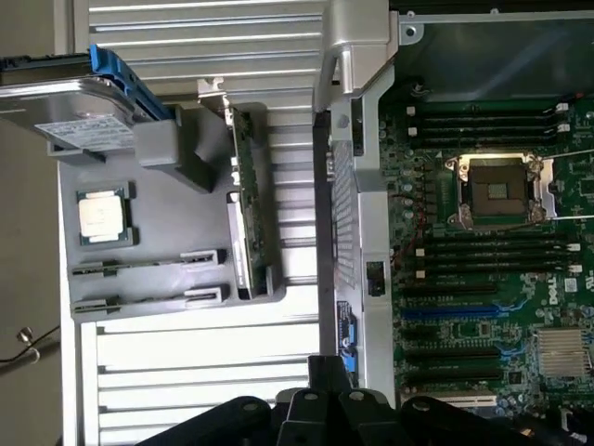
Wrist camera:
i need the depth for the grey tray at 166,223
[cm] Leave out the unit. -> 36.9
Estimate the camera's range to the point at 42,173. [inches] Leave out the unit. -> 49.9
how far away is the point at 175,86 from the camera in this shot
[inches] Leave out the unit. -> 15.3
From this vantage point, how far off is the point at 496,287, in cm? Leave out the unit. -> 35.6
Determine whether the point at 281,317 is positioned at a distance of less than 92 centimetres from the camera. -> yes
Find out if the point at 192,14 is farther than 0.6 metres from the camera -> no
